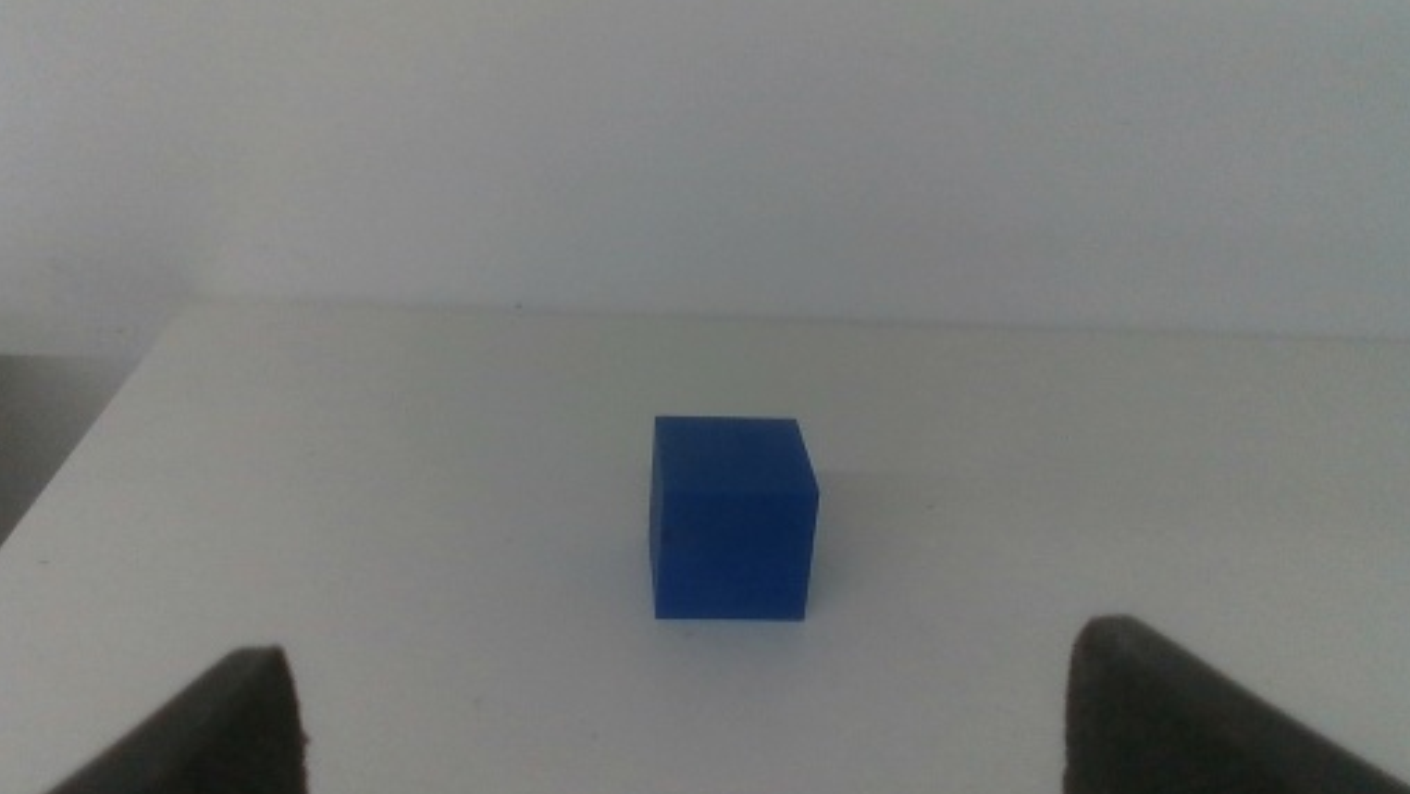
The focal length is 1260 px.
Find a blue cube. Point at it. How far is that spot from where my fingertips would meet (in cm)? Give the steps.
Where the fingertips would meet: pixel (696, 729), depth: about 11.9 cm
Blue cube: pixel (731, 495), depth: about 38.6 cm
Forward = object depth - fingertip depth = 38.6 - 11.9 = 26.7 cm
Right of the fingertips: about 2.0 cm
Down from the fingertips: about -0.2 cm
Total distance = sqrt(forward^2 + right^2 + down^2) = sqrt(26.7^2 + 2.0^2 + (-0.2)^2) = 26.8 cm
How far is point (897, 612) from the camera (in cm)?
42.3
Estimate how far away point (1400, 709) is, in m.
0.39
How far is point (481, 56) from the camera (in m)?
0.57
